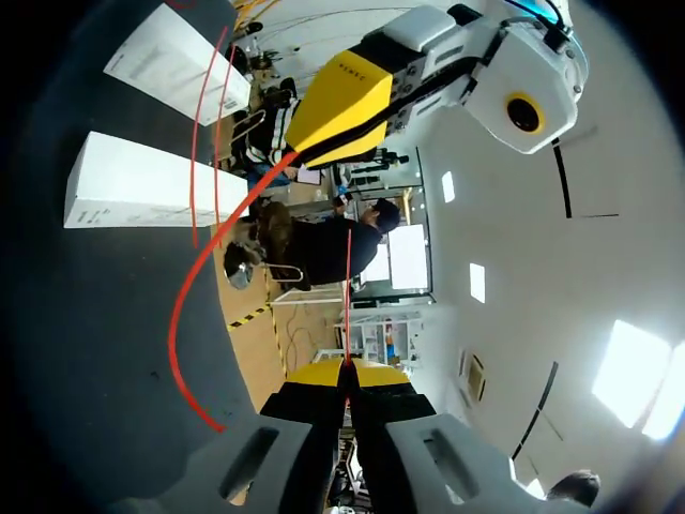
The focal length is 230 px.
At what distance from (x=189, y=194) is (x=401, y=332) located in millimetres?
4564

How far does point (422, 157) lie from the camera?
4705 mm

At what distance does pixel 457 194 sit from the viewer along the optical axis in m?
3.801

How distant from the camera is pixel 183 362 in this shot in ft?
0.868

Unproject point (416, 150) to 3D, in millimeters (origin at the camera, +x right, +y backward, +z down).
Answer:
(1629, -4731, -2659)

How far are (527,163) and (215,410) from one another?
9.259 ft

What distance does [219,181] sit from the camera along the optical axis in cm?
26.2

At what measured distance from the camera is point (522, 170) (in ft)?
5.713

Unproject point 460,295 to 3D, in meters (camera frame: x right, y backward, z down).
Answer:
(2.193, -3.992, 0.640)

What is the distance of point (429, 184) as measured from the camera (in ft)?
16.076

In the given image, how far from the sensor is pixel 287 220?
1.455 m

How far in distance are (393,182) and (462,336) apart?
12.222 feet

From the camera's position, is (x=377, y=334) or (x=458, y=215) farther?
(x=377, y=334)

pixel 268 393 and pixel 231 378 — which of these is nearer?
pixel 231 378

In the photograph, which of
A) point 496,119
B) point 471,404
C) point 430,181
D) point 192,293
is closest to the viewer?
point 496,119

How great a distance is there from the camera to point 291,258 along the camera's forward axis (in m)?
1.294

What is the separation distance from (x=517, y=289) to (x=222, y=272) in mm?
2950

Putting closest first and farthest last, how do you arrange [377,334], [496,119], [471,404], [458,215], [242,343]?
[496,119] → [242,343] → [471,404] → [458,215] → [377,334]

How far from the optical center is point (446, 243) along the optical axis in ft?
15.621

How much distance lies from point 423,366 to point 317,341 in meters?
2.558

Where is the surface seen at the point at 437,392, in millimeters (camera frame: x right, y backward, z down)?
(2026, -4243, 2971)

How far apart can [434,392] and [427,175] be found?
5059 mm

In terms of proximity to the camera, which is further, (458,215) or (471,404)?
(458,215)
